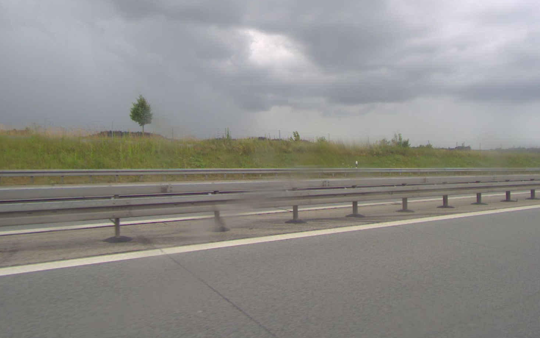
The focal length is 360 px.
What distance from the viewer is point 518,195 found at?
15.3 metres

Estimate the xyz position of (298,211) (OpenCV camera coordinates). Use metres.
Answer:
(0.76, 1.13, 10.16)

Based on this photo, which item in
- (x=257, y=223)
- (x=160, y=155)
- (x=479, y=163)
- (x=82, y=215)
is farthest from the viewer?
(x=479, y=163)

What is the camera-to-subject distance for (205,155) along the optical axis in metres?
24.9

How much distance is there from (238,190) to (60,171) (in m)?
13.5

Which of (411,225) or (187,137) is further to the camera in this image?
(187,137)

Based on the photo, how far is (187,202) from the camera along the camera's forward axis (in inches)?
264

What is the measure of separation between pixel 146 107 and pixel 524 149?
5272cm

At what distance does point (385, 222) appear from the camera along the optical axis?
8.05m

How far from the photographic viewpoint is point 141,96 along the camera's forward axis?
29710mm

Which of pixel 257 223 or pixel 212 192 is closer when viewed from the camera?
pixel 212 192

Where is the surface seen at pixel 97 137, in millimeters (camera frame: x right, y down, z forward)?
(-10986, -1944, 22183)

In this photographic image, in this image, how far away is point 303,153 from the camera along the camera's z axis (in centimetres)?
3008

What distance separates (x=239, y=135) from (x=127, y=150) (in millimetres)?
9172

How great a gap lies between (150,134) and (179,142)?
2.05 meters

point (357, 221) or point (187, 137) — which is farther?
point (187, 137)

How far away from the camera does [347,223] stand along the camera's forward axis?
7.88 metres

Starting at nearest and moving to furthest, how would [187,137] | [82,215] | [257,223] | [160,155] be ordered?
[82,215]
[257,223]
[160,155]
[187,137]

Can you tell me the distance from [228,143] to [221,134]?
1110 mm

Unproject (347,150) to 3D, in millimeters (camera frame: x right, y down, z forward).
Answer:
(7124, -1643, 33996)

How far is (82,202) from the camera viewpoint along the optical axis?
559 centimetres

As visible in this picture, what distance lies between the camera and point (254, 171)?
2511 centimetres

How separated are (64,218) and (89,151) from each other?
17252 mm
